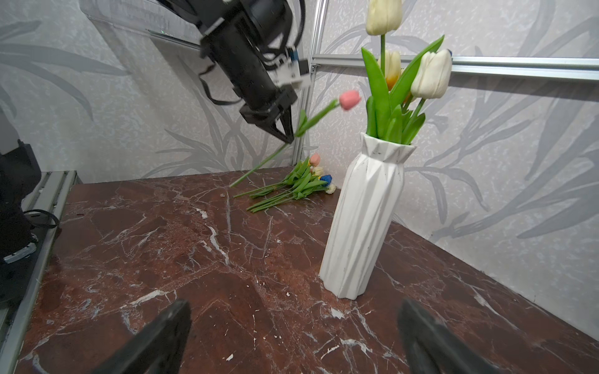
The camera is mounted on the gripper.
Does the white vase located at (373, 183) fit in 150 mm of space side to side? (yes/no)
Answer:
yes
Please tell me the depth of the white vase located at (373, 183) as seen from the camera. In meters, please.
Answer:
roughly 0.273 m
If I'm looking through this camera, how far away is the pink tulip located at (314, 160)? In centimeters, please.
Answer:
roughly 74.8 cm
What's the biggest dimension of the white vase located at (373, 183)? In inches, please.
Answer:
roughly 9.3 in
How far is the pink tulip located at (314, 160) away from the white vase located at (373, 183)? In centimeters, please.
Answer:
roughly 48.3 cm
